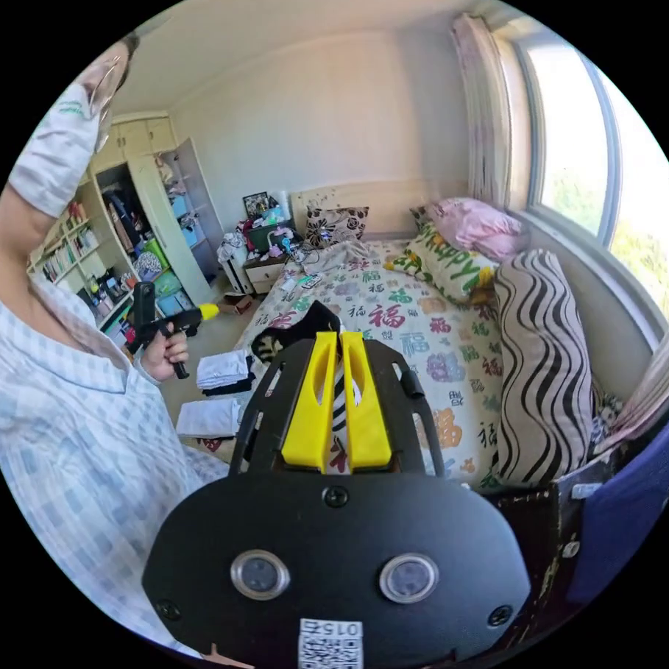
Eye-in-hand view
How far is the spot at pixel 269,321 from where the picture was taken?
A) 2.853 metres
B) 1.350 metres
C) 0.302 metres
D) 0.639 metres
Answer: B
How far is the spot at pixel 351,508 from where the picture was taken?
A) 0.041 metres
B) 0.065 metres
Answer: A
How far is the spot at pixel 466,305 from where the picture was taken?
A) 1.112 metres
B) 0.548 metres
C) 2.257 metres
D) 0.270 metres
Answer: A
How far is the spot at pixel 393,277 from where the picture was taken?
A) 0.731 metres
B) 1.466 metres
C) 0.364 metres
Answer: B
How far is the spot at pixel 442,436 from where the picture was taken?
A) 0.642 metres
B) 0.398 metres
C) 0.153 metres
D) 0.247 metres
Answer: A
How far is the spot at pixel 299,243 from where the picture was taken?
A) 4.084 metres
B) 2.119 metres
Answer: B
